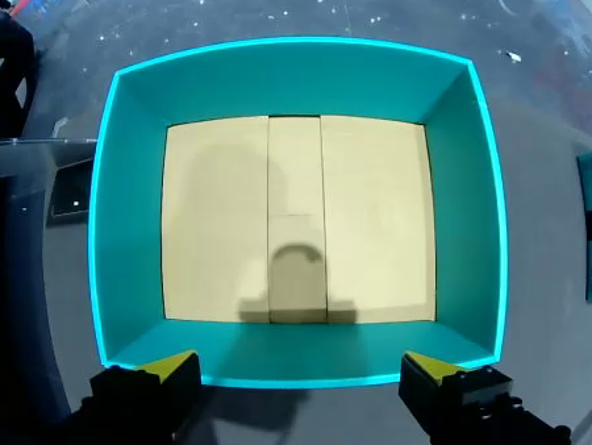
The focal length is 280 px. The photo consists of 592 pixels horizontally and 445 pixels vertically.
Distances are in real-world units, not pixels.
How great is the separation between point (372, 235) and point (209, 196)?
20.8 cm

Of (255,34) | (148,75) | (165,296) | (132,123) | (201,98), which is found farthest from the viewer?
(255,34)

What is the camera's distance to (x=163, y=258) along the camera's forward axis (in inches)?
13.21

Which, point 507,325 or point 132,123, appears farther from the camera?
point 507,325

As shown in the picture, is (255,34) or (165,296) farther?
(255,34)

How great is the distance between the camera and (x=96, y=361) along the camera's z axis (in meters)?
0.324

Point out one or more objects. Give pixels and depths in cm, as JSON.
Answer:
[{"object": "empty teal box", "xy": [297, 73], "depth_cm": 26.3}]

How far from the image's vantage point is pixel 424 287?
1.051 ft

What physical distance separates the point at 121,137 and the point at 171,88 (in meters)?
0.077

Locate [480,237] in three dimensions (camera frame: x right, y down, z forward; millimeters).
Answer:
(177, 10, 225)

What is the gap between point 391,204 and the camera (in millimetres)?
333

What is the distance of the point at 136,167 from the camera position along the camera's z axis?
0.280m

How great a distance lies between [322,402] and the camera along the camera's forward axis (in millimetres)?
312

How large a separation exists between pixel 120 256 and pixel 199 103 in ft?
0.650

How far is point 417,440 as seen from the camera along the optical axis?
0.298 meters

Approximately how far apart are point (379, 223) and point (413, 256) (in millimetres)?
61

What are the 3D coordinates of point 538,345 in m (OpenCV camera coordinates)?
(0.419, 0.197, 0.306)

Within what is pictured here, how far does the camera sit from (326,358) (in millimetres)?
222
